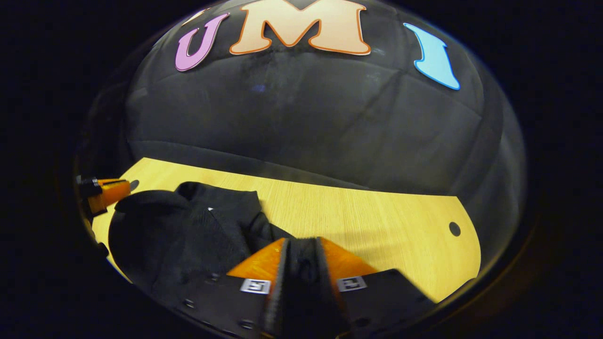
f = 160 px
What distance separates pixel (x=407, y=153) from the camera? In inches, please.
12.8

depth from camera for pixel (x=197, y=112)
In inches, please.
14.4

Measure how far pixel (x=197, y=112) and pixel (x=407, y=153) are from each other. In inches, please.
24.8

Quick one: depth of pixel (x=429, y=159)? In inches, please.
12.2

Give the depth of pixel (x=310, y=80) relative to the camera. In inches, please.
11.4

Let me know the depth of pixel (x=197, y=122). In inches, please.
15.2

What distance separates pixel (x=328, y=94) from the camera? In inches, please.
12.0

